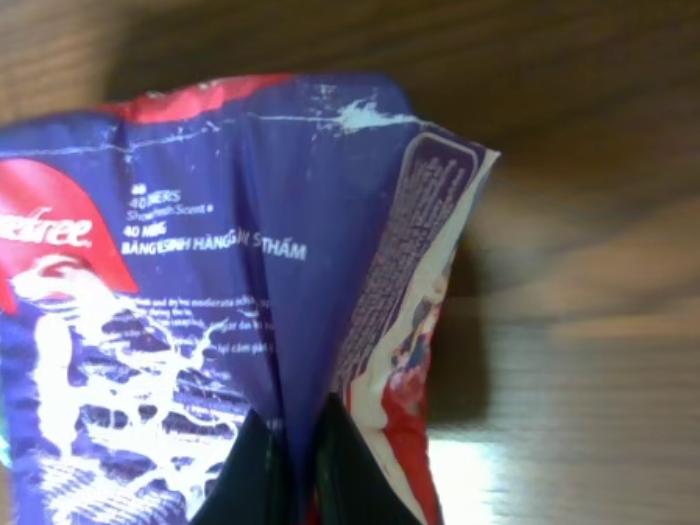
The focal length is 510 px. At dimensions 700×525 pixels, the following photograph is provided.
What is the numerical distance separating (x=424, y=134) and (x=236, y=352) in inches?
2.18

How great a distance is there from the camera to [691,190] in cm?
12.6

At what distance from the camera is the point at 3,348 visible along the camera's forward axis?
0.392ft

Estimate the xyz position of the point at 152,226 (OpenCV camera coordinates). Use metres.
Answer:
(-0.040, -0.007, 0.098)

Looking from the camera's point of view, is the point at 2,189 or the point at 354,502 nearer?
the point at 354,502

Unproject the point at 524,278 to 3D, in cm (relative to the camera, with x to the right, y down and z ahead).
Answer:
(4.6, 0.4, 14.1)

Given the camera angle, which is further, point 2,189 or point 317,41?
point 317,41

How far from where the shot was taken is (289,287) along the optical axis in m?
0.091

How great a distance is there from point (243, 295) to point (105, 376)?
0.044 meters

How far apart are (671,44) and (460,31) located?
0.147ft

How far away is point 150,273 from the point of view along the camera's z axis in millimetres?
100

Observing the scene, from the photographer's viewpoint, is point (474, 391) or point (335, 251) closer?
point (335, 251)

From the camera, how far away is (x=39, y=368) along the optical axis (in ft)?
0.382

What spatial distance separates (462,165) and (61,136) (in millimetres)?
86

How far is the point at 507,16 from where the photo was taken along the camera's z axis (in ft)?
0.408

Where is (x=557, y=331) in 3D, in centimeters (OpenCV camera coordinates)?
(5.4, 1.8, 14.2)

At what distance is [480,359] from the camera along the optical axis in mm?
150

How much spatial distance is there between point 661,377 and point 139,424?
0.130m

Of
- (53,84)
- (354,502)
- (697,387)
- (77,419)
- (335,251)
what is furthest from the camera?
(53,84)

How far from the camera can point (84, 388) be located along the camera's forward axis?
11.4 cm

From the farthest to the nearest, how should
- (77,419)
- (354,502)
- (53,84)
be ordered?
1. (53,84)
2. (77,419)
3. (354,502)

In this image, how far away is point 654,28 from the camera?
0.119 metres
